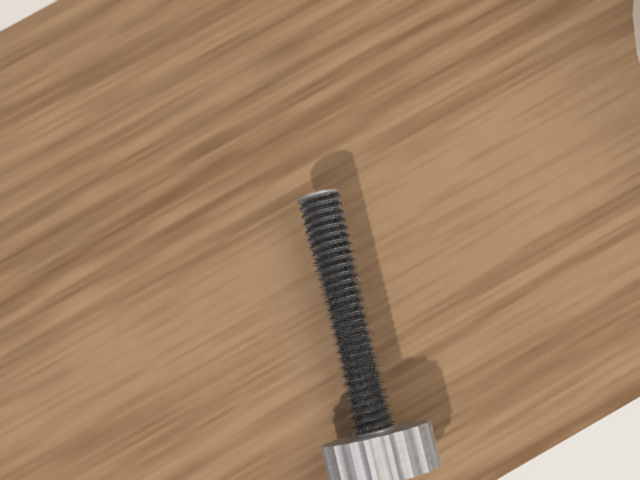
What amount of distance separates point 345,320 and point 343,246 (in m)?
0.026

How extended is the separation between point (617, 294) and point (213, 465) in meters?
0.157

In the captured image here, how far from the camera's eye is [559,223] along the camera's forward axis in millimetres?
418

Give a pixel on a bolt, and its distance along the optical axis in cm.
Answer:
(376, 434), 38.4 cm

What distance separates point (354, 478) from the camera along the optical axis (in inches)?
14.71

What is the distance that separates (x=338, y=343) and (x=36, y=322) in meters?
0.111

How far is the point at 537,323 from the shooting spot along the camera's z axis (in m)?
0.414

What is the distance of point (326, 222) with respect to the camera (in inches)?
15.48

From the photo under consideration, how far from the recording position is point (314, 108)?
0.421 metres

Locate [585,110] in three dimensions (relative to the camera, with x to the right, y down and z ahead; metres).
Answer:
(0.097, -0.047, 0.422)

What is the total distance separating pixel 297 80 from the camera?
42.2 centimetres

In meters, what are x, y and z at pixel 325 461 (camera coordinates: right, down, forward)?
(0.002, 0.075, 0.389)

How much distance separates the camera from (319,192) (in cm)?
39.1

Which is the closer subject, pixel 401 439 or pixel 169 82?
pixel 401 439

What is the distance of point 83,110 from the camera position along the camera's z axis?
1.381 ft

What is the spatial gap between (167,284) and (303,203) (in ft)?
0.195

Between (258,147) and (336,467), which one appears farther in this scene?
(258,147)
